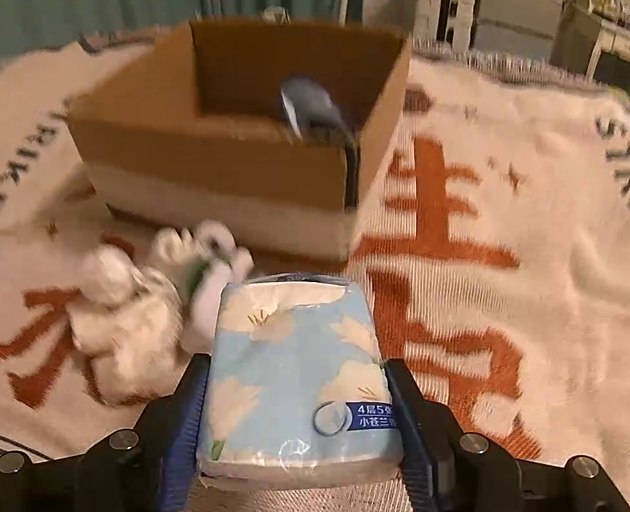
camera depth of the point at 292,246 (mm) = 256
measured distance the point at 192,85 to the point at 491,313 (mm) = 346
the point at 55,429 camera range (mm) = 180
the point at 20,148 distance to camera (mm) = 390
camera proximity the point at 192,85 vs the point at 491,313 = point at 491,313
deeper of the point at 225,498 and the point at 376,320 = point at 376,320
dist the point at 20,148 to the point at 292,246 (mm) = 405
